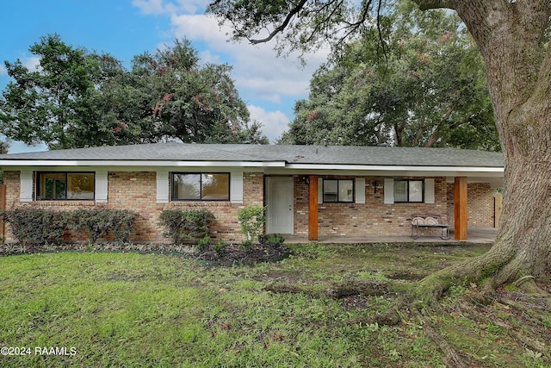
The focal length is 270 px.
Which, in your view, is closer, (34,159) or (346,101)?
(34,159)

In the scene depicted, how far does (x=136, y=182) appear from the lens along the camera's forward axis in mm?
8188

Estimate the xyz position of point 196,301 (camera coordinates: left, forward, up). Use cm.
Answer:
(114, 394, -170)

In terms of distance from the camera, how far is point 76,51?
1545 cm

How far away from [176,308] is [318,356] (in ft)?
6.75

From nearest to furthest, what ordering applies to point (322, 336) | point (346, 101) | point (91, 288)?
point (322, 336) → point (91, 288) → point (346, 101)

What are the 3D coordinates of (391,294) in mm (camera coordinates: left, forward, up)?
(-1745, 4086, -1660)

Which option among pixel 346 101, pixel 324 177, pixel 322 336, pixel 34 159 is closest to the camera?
pixel 322 336

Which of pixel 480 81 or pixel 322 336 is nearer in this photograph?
pixel 322 336

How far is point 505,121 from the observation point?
4.22 m

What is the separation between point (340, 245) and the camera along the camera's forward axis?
818 cm

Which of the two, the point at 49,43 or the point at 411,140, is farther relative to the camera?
the point at 411,140

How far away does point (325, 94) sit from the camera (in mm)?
21469

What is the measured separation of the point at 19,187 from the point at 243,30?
316 inches

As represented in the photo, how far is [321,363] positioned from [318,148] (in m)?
9.06

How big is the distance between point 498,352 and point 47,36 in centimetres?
2130

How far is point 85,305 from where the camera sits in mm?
3740

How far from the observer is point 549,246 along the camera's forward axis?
398 centimetres

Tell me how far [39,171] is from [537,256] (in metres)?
11.7

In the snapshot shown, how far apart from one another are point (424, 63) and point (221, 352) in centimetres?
1581

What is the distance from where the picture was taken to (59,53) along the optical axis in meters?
15.1

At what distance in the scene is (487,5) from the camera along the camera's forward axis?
4332mm

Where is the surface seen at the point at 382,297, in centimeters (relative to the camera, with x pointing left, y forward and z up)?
(-157, 397, -166)
